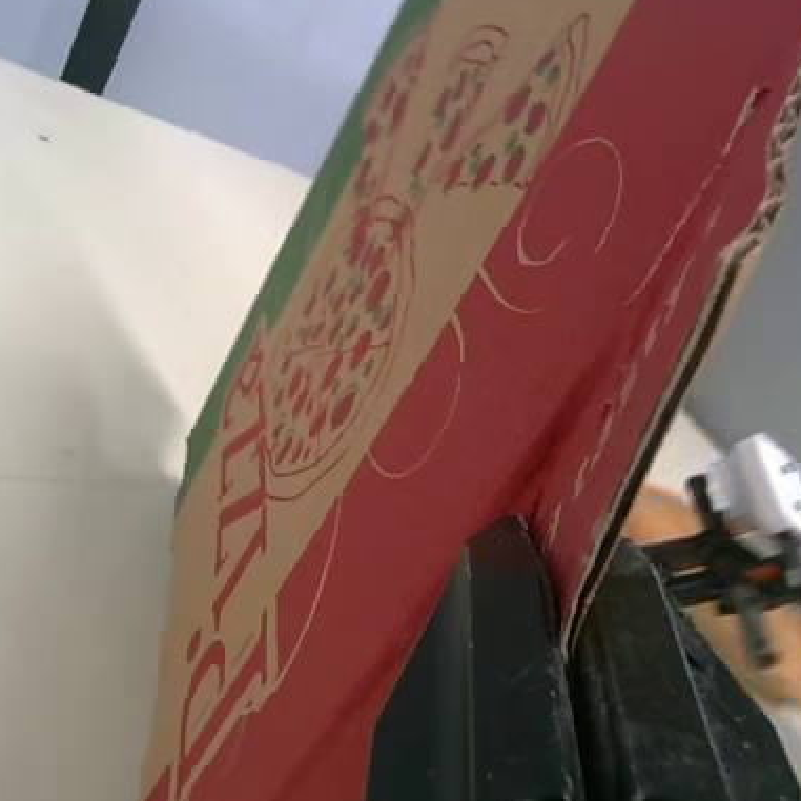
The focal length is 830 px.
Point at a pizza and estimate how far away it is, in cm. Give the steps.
Location: (337, 335)
Edges: (282, 497), (382, 198)
Span in pixels = sqrt((382 - 282)^2 + (497 - 198)^2) = 315 px
Real span: about 7.6 cm
Distance from the camera = focal length * real span / span in pixels = 830 * 7.6 / 315 = 20.0 cm
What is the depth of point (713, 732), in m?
0.063
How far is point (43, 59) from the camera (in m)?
0.680
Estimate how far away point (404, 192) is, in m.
0.189
